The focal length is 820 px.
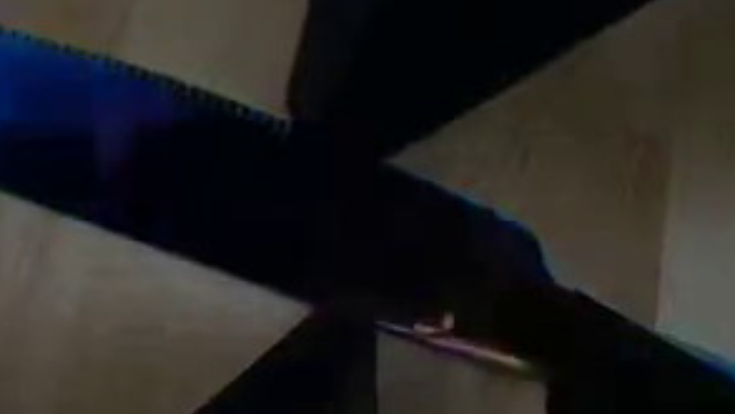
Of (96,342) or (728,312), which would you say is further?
(728,312)

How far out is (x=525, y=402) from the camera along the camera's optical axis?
11.5cm

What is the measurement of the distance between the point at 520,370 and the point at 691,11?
73 millimetres

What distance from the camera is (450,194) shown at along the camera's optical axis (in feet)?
0.390

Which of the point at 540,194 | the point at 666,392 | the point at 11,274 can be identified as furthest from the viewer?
the point at 540,194

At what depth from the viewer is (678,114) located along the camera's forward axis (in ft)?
0.449

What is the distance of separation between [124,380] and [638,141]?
0.087m

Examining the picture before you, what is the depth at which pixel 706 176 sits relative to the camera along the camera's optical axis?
136 mm

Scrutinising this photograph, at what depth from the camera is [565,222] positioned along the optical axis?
0.410ft

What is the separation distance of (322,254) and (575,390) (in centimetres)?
3.8

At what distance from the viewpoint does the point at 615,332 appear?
89 mm

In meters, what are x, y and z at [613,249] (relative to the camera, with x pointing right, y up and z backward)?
(0.039, -0.007, -0.127)

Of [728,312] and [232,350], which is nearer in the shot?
[232,350]

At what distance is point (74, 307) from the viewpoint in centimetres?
10.2

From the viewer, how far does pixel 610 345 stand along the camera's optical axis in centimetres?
8.6

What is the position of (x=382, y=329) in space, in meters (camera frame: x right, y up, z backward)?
(0.002, -0.017, -0.111)

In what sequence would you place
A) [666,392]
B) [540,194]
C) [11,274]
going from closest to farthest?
1. [666,392]
2. [11,274]
3. [540,194]

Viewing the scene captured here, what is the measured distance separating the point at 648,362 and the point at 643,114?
0.211 feet

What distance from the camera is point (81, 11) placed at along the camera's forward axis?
0.363 ft

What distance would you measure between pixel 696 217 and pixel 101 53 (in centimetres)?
9.6

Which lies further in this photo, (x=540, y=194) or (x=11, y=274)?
(x=540, y=194)

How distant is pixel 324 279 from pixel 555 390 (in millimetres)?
33

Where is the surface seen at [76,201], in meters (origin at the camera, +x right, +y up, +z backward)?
(-0.037, 0.001, -0.105)
